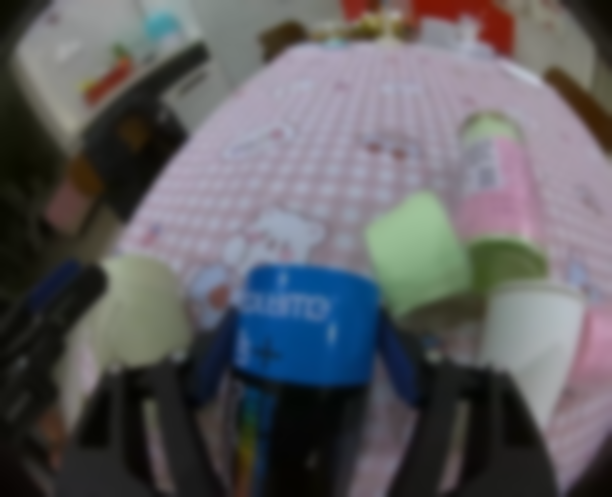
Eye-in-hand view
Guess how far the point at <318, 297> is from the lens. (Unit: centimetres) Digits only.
8.3

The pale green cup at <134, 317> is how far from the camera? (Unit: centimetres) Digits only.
10.2

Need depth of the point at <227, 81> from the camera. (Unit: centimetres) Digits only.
111.2

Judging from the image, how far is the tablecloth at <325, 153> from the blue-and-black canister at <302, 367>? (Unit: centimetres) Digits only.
20.0

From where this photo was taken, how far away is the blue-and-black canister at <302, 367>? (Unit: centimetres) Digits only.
7.3

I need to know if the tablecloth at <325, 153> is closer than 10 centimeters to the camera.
nope

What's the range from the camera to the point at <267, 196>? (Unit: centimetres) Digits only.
20.7

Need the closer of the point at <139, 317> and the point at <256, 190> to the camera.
point at <139, 317>

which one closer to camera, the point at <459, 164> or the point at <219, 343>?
point at <219, 343>

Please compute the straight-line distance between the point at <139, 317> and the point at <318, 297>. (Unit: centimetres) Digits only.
10.2

